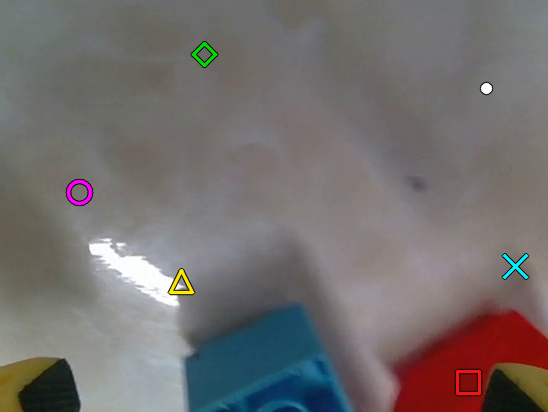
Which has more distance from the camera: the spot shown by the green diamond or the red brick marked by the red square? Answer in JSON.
{"value": "red brick marked by the red square"}
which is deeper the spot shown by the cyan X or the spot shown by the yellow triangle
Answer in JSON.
{"value": "spot shown by the cyan X"}
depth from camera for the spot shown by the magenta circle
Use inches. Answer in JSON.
{"value_in": 3.9}
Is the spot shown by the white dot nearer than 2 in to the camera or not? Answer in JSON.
{"value": false}
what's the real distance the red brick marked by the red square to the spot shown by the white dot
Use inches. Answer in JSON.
{"value_in": 2.9}
